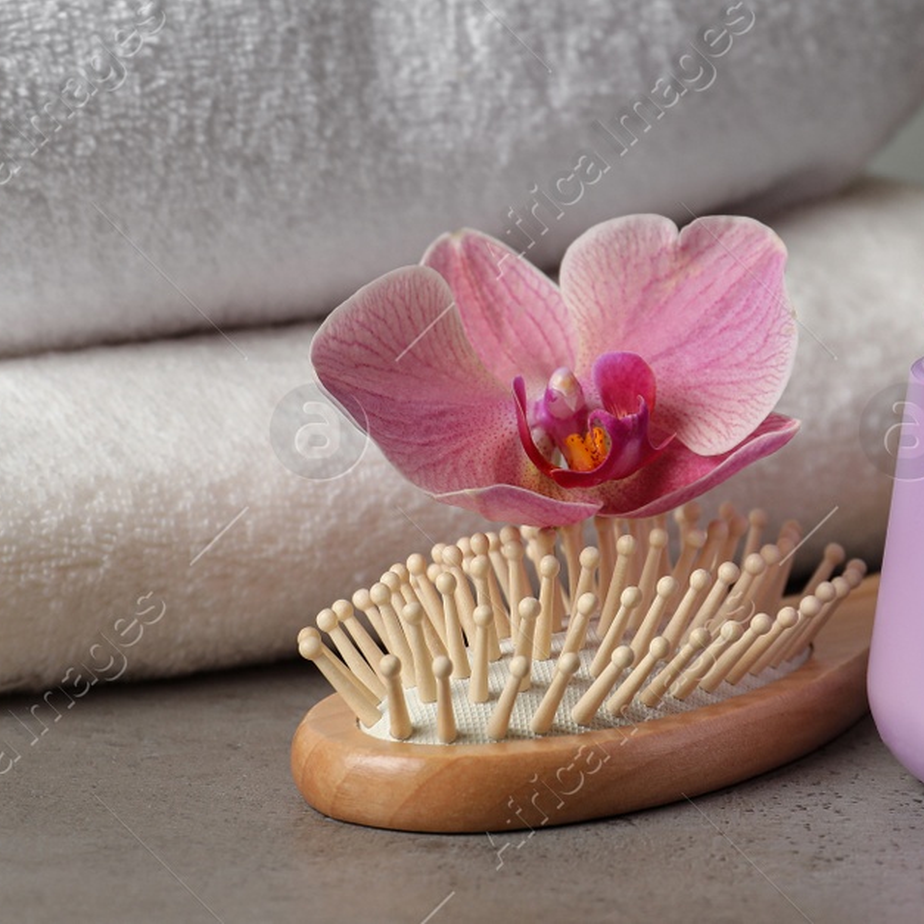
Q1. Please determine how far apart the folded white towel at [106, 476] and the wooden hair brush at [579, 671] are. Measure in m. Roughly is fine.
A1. 0.10 meters.

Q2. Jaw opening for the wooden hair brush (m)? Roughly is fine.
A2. 0.05 meters.

